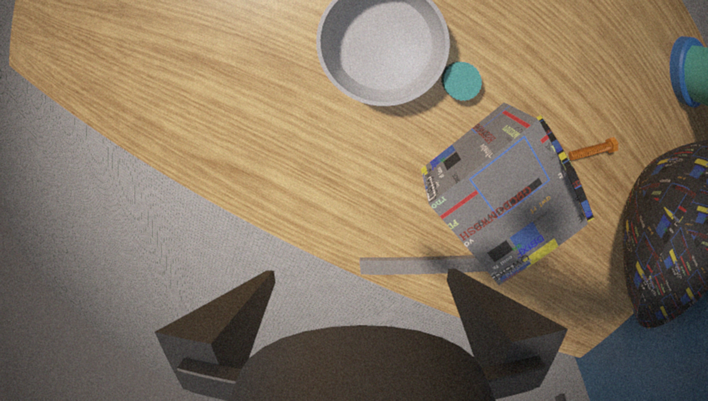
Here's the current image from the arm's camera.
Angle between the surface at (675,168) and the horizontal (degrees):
68°
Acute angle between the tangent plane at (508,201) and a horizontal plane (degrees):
0°
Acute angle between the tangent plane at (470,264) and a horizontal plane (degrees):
0°
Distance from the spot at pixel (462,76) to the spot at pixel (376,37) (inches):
3 inches
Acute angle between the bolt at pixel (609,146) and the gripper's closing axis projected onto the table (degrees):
18°
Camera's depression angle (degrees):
61°
